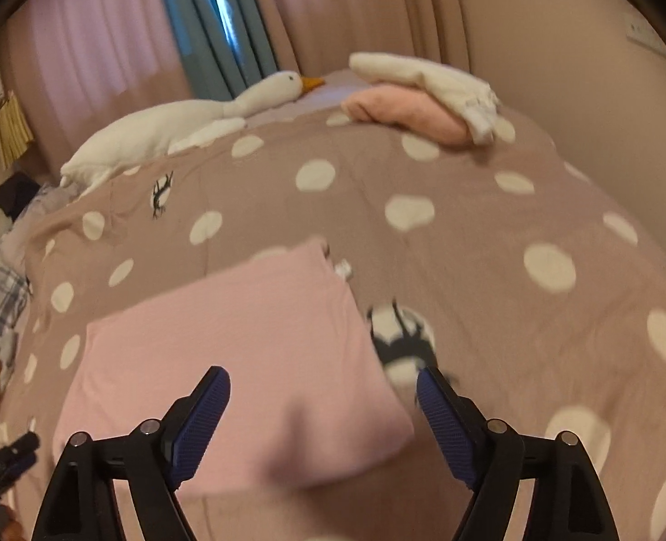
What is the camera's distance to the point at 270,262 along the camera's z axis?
337 mm

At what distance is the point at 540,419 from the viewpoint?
0.15 metres

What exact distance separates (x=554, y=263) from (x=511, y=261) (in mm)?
58

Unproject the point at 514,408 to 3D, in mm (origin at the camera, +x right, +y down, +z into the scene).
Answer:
(139, 100, 161)

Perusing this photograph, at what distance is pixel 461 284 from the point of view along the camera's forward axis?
0.836ft

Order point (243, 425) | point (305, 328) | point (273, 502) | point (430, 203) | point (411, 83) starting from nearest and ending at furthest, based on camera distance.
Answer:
point (273, 502) < point (243, 425) < point (305, 328) < point (430, 203) < point (411, 83)

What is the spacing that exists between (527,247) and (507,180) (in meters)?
0.16

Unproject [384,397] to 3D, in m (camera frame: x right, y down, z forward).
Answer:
(0.039, 0.095, 0.195)

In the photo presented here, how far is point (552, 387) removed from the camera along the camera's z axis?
0.526 ft

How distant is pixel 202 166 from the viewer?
0.49 meters

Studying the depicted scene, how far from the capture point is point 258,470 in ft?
0.54

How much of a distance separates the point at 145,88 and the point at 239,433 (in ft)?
4.77

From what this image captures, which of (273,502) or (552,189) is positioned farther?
(552,189)

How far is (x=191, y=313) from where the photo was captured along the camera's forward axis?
302 mm

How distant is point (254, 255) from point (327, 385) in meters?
0.21

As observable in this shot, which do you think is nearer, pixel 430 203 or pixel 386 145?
pixel 430 203

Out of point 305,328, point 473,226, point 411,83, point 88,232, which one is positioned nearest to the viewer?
point 305,328

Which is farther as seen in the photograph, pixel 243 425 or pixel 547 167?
pixel 547 167

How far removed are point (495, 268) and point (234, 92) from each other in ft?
4.06

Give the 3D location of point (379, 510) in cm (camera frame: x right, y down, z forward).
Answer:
(3.2, 15.6, 13.3)

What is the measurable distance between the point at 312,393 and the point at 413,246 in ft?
0.63

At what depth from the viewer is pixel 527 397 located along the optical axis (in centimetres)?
16.3

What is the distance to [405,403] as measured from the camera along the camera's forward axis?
18.7 cm
